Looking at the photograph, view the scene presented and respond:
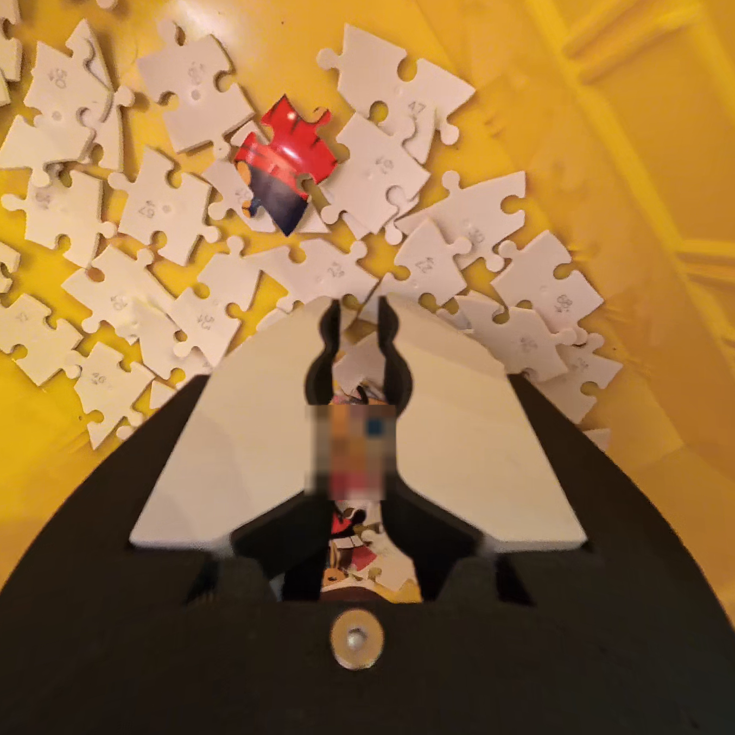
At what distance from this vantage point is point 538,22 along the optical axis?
0.264 feet

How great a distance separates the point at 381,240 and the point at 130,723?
4.87 inches

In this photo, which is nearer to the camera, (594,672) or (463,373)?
(594,672)

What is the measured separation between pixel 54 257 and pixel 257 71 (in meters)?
0.09

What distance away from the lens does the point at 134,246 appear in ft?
0.47

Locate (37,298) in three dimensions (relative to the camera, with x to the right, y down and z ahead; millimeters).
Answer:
(-117, -25, 152)

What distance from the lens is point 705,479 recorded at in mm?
147

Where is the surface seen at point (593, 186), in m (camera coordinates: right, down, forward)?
(0.054, -0.043, 0.102)

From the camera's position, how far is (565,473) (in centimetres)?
7.5

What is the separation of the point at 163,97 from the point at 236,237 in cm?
4.6

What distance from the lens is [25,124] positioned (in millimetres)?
127

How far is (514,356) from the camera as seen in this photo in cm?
14.8

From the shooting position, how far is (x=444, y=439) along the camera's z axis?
8.0 cm

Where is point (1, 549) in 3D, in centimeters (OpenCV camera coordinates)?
(-11.0, 5.4, 13.4)

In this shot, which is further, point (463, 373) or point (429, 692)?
point (463, 373)

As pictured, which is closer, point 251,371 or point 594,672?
point 594,672

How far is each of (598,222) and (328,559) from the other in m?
0.15

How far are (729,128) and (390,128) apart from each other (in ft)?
0.28

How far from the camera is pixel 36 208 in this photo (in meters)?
0.14

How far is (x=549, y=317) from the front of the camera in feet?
0.47

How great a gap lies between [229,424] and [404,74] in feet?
0.36
